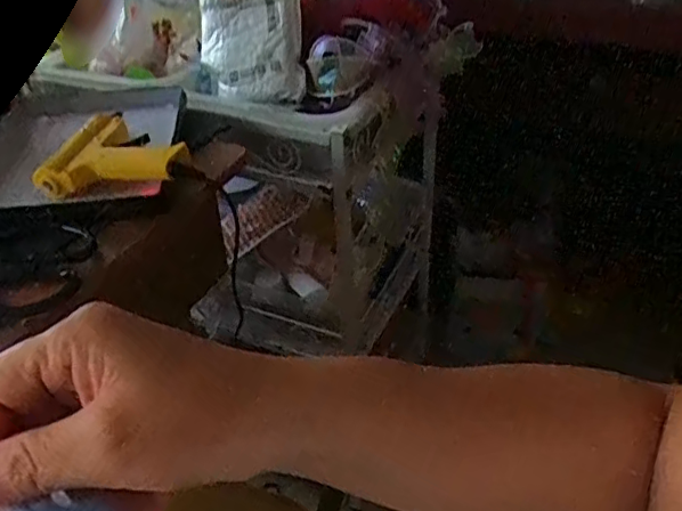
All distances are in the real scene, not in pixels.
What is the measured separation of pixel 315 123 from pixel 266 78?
0.091 meters

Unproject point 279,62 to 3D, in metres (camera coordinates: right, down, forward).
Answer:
(-0.068, -0.215, 0.708)

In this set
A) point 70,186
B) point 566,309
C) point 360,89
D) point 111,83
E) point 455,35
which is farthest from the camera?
point 566,309

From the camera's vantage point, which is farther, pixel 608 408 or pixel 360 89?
pixel 360 89

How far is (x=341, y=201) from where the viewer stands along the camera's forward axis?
2.403 feet

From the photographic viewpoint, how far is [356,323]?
0.880m

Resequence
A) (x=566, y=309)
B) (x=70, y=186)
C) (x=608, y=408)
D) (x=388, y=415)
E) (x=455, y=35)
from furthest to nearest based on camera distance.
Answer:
1. (x=566, y=309)
2. (x=455, y=35)
3. (x=70, y=186)
4. (x=608, y=408)
5. (x=388, y=415)

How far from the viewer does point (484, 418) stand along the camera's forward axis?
265 millimetres

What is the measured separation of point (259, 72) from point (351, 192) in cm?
17.0

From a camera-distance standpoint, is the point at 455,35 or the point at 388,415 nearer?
the point at 388,415

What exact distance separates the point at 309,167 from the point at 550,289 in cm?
65.2

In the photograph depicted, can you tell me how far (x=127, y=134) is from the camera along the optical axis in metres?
0.608

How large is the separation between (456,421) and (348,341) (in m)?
0.633

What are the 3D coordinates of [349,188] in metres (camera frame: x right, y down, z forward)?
(0.010, -0.076, 0.722)

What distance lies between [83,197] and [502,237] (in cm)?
95.4

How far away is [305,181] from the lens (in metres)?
0.728

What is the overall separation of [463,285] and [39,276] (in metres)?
0.850

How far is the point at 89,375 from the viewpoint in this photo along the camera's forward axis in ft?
0.697

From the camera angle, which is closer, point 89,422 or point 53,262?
point 89,422

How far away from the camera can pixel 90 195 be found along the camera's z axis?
0.519 meters

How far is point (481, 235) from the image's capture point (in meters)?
1.312

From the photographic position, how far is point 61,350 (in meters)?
0.213

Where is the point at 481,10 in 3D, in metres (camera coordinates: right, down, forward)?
(0.206, -0.358, 0.929)
